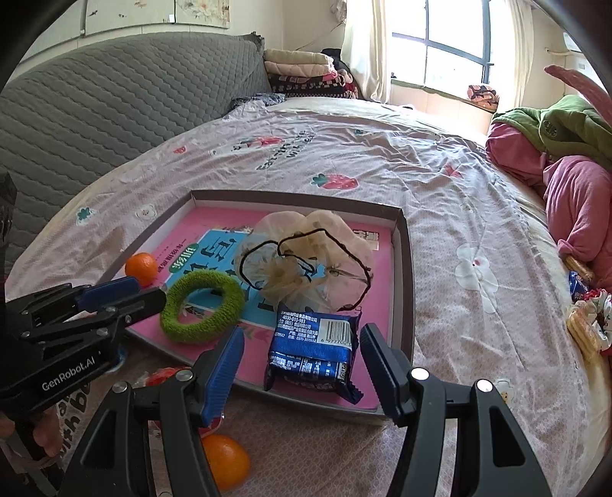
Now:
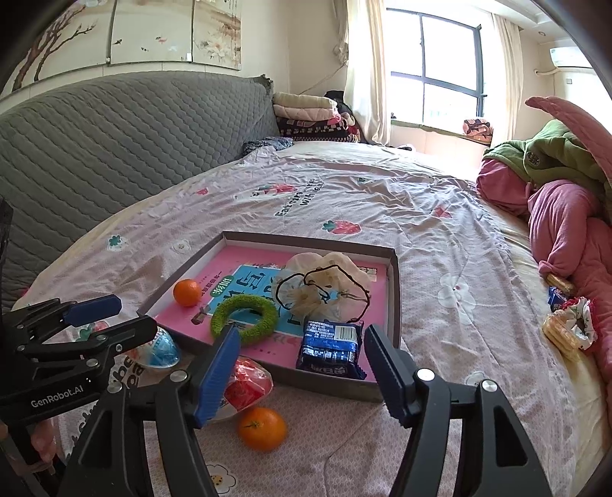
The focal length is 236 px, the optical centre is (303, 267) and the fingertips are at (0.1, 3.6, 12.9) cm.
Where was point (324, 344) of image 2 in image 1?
[301, 350]
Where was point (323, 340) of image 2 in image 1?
[300, 344]
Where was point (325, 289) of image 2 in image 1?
[309, 262]
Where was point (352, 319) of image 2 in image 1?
[346, 307]
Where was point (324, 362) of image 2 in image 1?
[301, 377]
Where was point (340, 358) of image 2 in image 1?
[325, 373]
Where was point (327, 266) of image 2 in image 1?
[310, 231]
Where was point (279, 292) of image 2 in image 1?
[245, 266]
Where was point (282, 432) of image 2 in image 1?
[242, 472]
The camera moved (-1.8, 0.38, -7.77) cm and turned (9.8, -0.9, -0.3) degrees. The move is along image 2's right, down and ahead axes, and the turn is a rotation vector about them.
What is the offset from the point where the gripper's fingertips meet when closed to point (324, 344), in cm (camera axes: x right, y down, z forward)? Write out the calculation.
In image 1: (301, 350)
Lens distortion: small
Without the rotation = (301, 350) rotated by (-9.8, 0.9, 0.3) degrees = (304, 399)
Shift in y = 399 − 344 = 55 px
Pixels from centre = 399 − 267 = 132 px
Depth = (focal length × move down − pixels from centre × move ahead) ÷ shift = (236 × 0.38 − 132 × (-7.77)) ÷ 55 = (89.68 − (-1025.64)) ÷ 55 = 1115.32 ÷ 55 = 20.3 cm
Right of the camera ≈ 1.8 cm
Down from the camera ≈ 6.9 cm
Offset = (right, down, depth) − fingertips = (1.8, 6.9, 20.3) − (0.1, 3.6, 12.9) = (1.7, 3.3, 7.4) cm
If I closed now, would that point be between the fingertips? no
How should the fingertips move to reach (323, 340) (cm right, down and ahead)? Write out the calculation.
In image 1: (300, 344)
Lens distortion: small
Without the rotation = (300, 344) rotated by (-9.8, 0.9, 0.3) degrees = (303, 392)
Shift in y = 392 − 340 = 52 px
Pixels from centre = 392 − 267 = 125 px
Depth = (focal length × move down − pixels from centre × move ahead) ÷ shift = (236 × 0.38 − 125 × (-7.77)) ÷ 52 = (89.68 − (-971.25)) ÷ 52 = 1060.93 ÷ 52 = 20.4 cm
Right of the camera ≈ 1.7 cm
Down from the camera ≈ 6.6 cm
Offset = (right, down, depth) − fingertips = (1.7, 6.6, 20.4) − (0.1, 3.6, 12.9) = (1.6, 3.0, 7.5) cm
If I closed now, would that point be between the fingertips? no
